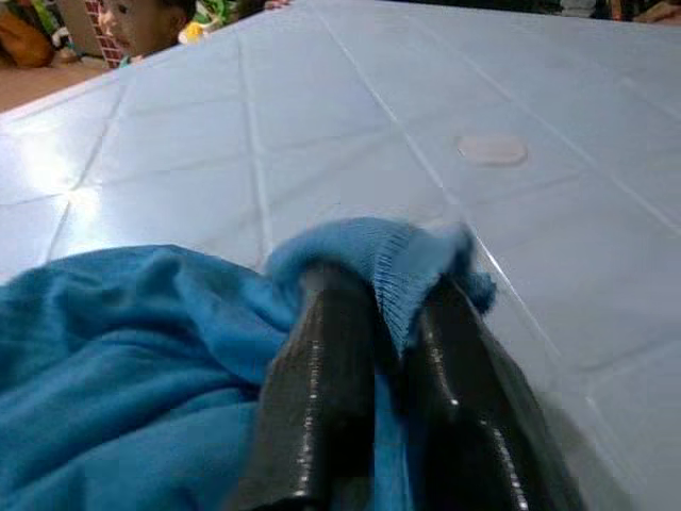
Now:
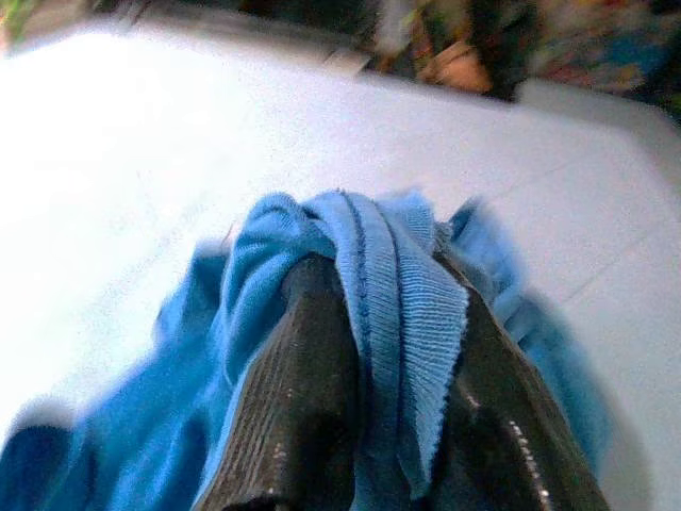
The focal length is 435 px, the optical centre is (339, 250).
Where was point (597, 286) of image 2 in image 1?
out of view
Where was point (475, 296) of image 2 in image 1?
on the gripper
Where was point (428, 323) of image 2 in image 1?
moved
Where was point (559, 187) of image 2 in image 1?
out of view
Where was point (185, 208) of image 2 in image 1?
[419, 113]
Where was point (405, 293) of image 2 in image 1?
moved
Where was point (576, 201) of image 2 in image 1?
out of view
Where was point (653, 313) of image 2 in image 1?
out of view
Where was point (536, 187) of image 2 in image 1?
out of view
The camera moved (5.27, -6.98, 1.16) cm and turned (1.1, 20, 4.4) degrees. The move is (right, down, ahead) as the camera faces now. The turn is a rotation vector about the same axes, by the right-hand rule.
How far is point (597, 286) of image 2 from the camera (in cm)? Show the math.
Match in image 1: out of view, so can't triangulate
Depth ≈ 35.2 cm
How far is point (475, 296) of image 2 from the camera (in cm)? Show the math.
Match in image 1: it moves with the camera, so can't triangulate
Depth ≈ 6.9 cm
